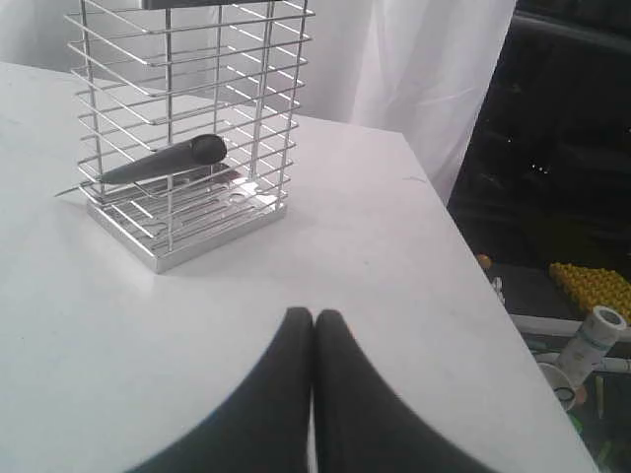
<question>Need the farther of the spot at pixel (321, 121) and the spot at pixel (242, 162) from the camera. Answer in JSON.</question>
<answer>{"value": "spot at pixel (321, 121)"}</answer>
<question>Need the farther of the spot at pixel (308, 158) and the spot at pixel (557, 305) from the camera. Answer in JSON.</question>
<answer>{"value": "spot at pixel (557, 305)"}</answer>
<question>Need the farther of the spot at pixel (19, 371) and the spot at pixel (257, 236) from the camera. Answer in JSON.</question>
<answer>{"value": "spot at pixel (257, 236)"}</answer>
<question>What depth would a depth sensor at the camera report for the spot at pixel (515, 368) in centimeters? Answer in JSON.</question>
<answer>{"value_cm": 37.9}</answer>
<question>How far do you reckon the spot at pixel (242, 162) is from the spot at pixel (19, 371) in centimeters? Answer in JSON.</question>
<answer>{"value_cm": 33.3}</answer>
